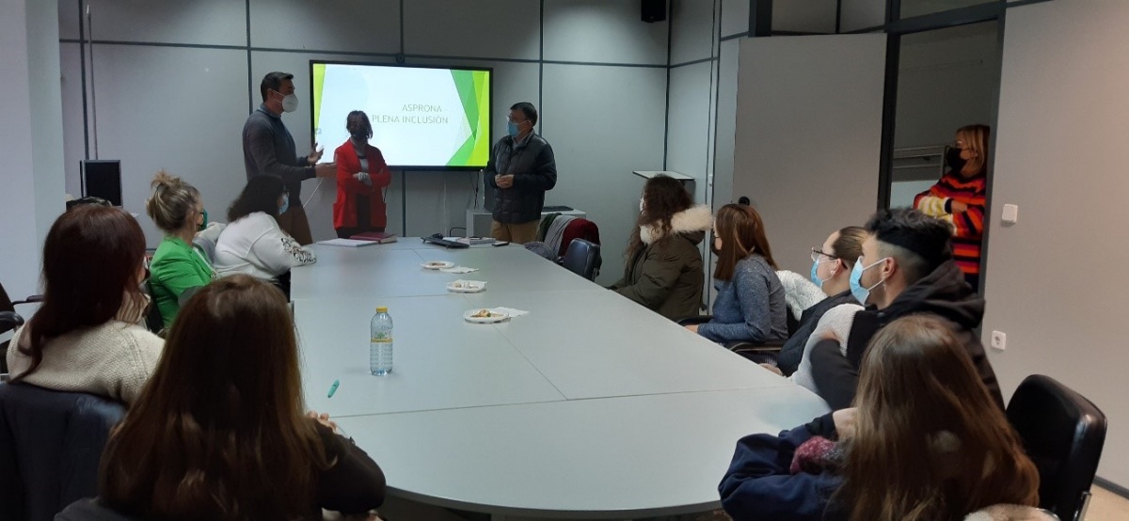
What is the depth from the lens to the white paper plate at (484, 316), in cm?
337.1
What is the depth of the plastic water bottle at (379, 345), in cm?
265.8
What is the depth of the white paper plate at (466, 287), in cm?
409.4
